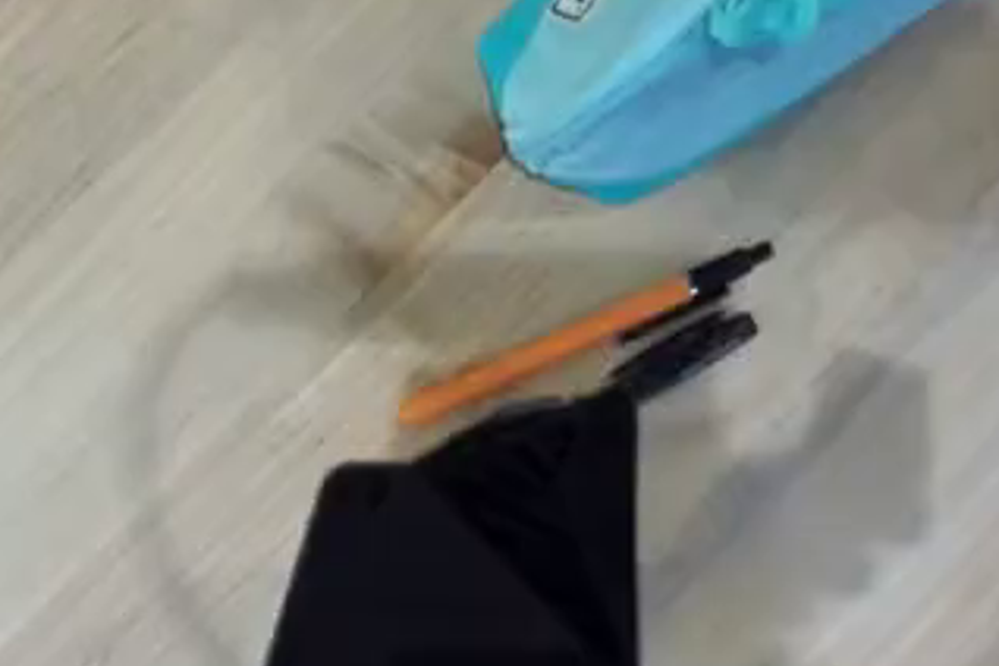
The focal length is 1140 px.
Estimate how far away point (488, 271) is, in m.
0.408
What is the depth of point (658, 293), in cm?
40.8
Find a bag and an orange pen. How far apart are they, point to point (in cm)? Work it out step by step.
Bag: pixel (661, 42), depth ≈ 32.6 cm
Orange pen: pixel (673, 293), depth ≈ 40.8 cm
Gap in the image plane ≈ 6.9 cm
Depth gap = 40.8 − 32.6 = 8.2 cm
Total distance = √(gap in the image plane² + depth gap²) = √(6.9² + 8.2²) = 10.7 cm
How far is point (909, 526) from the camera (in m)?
0.427
